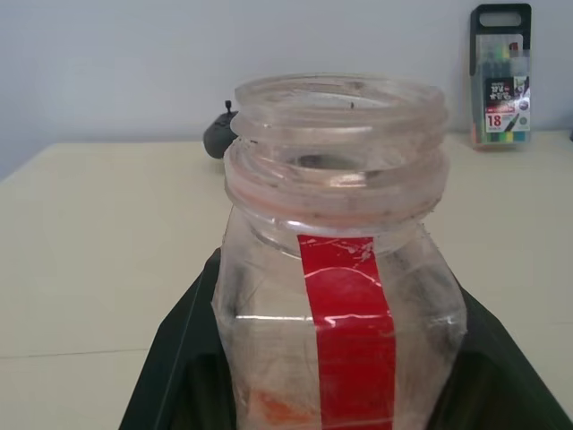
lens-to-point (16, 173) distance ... 47.1 centimeters
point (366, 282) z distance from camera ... 6.6 centimeters
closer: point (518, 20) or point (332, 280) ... point (332, 280)
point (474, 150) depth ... 51.3 centimeters
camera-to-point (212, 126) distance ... 41.5 centimeters
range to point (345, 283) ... 6.6 centimeters
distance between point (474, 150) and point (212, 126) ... 37.5 centimeters
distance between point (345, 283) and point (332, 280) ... 0.2 centimeters
